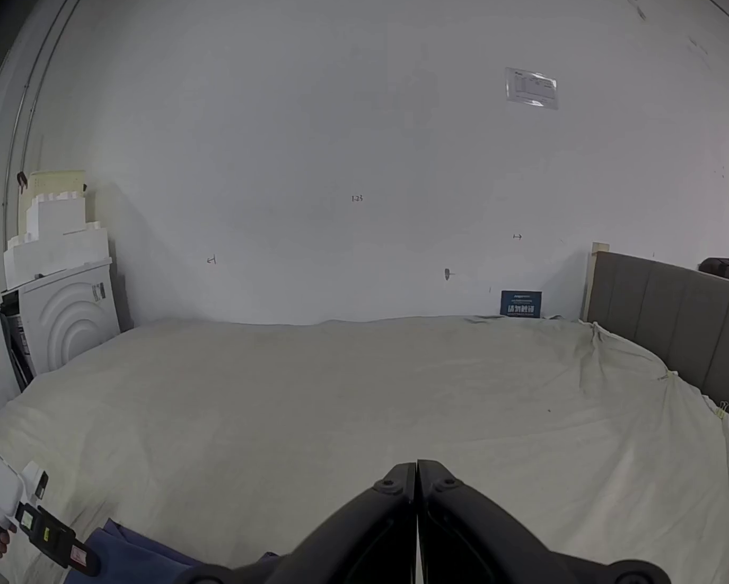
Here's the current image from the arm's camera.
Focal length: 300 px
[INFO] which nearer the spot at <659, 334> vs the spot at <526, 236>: The spot at <659, 334>.
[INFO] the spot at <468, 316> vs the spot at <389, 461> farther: The spot at <468, 316>.
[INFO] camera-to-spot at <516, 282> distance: 108 cm.
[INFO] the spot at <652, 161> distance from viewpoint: 86 cm.
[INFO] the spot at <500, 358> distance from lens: 71 cm.
